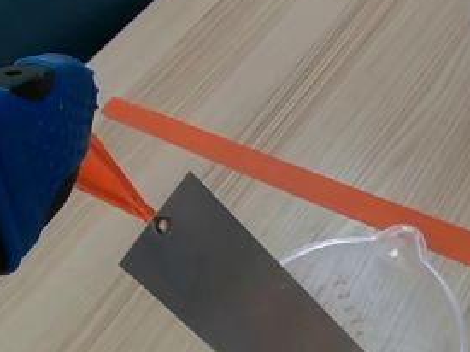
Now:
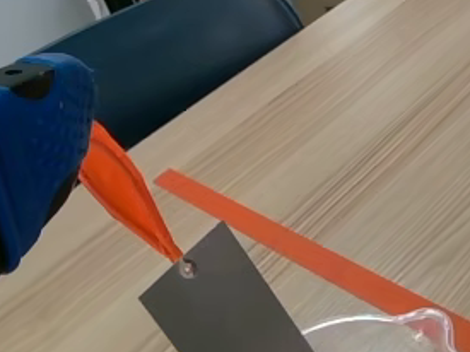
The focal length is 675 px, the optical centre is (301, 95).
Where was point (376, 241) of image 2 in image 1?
[333, 149]
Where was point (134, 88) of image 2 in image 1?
[60, 14]
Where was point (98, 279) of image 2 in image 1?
[60, 220]
